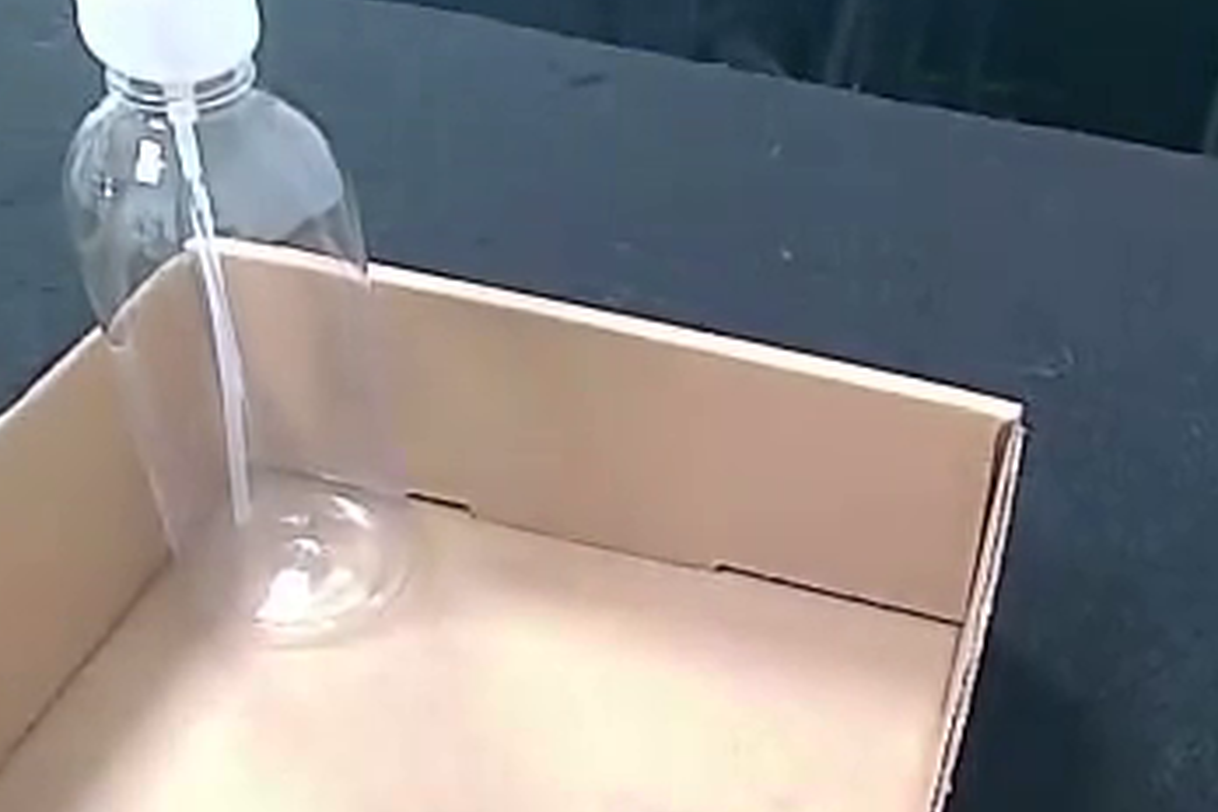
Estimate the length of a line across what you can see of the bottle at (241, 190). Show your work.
True span: about 3.8 cm
Edge pixels: (76, 236), (336, 165)
Span in the image = sqrt((336 - 76)^2 + (236 - 165)^2) = 270 px
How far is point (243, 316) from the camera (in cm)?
24.1
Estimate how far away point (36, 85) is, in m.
0.41
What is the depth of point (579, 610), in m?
0.29
